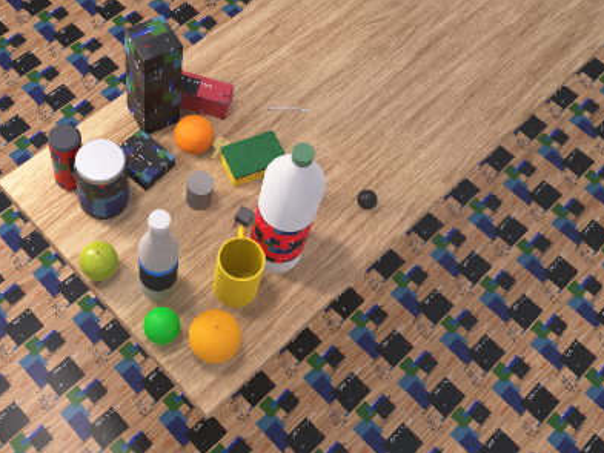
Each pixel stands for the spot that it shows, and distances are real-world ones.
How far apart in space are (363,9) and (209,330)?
0.76 metres

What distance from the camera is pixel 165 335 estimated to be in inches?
50.06

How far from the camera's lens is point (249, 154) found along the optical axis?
4.747 ft

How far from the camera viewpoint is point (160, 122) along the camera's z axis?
1.46 meters

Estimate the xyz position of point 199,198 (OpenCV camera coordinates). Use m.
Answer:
(-0.169, -0.045, 1.384)

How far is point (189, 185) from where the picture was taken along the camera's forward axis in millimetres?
1376

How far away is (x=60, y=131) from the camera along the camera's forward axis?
4.250 feet

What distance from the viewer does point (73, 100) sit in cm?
240.7

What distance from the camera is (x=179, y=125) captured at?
4.688 feet

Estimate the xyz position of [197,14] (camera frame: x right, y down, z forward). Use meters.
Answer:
(-0.328, -0.672, 2.617)

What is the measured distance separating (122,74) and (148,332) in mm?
1383

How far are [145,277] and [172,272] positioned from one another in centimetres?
4.4

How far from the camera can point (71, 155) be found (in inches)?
51.21

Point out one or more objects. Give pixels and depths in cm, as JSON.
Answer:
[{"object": "box", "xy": [146, 158], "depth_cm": 141.8}, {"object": "sponge", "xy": [249, 157], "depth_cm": 144.4}, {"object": "bottle", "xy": [288, 208], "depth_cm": 119.2}, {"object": "mug", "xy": [242, 266], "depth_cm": 138.0}]

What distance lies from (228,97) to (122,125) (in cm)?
19.6
